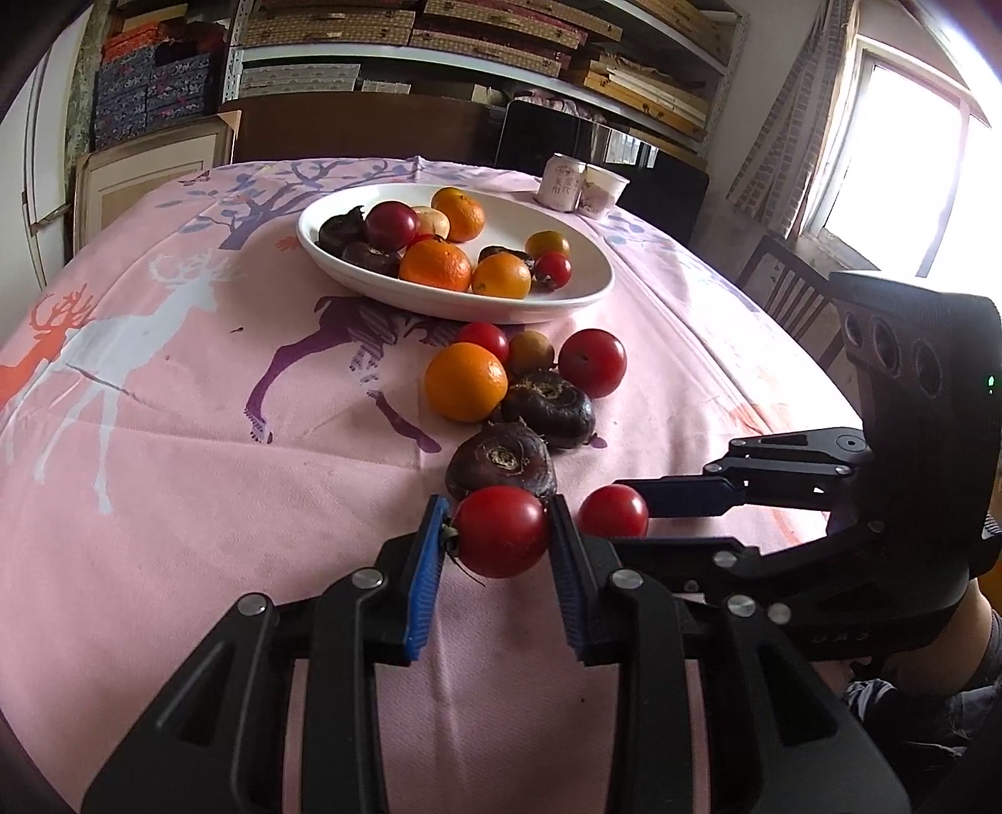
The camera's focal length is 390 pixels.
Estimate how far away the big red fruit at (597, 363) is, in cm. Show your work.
Physical size ≈ 3.7 cm
Edge pixels: (567, 341), (621, 380)
Size in the image = sqrt((621 - 567)^2 + (380 - 341)^2) = 67 px
Depth = focal length * physical size / size in the image = 390 * 3.7 / 67 = 21.5 cm
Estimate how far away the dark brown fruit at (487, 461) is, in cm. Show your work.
Physical size ≈ 4.0 cm
Edge pixels: (450, 462), (551, 460)
Size in the image = sqrt((551 - 450)^2 + (462 - 460)^2) = 101 px
Depth = focal length * physical size / size in the image = 390 * 4.0 / 101 = 15.4 cm
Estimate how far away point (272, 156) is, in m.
0.857
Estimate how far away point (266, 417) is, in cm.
15.3
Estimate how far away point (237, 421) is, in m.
0.147
